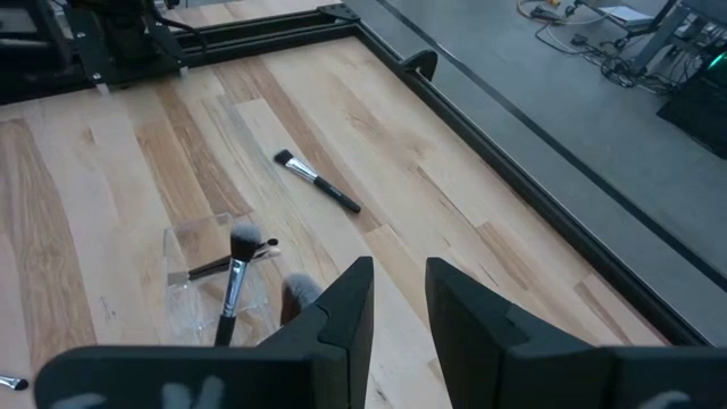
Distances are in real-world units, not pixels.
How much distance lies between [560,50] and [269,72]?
2798mm

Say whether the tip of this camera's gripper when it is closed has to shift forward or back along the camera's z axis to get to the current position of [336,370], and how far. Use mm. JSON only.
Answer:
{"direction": "back", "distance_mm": 59}

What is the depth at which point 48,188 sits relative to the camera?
0.39 meters

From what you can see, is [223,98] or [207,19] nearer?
[223,98]

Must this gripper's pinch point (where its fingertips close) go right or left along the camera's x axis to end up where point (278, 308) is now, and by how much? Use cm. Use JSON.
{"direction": "left", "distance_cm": 9.2}

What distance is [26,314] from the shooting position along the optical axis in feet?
1.02

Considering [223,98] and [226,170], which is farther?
[223,98]

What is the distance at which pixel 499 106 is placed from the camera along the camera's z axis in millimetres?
2213

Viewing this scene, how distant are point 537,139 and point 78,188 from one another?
2.15m

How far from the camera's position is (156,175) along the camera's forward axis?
41.6cm

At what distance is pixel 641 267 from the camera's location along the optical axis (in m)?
1.64

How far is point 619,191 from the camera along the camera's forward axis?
1.89 metres

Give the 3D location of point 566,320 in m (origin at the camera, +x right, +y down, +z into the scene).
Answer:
(0.210, 0.119, 0.383)

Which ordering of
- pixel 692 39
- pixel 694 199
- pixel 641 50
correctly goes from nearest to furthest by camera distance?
pixel 694 199 < pixel 692 39 < pixel 641 50

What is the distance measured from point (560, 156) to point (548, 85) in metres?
0.62

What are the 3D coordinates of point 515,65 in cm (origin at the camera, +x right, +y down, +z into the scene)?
(100.5, -94.8, 245.6)

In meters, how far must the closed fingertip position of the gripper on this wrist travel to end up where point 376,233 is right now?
0.30

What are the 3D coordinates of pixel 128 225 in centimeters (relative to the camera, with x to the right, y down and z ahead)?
(-24.1, 1.9, 37.4)

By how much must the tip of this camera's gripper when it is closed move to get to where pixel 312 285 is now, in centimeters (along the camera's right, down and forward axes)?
(-4.3, 3.1, 12.1)

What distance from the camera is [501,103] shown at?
7.356ft

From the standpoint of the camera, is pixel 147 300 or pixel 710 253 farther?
pixel 710 253

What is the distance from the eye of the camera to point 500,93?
2239 millimetres

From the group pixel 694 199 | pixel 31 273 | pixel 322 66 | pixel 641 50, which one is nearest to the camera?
pixel 31 273

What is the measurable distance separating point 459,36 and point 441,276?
111.38 inches

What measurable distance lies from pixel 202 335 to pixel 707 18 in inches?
121.71

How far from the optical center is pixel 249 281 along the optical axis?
14.10 inches

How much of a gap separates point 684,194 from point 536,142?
2.637 ft
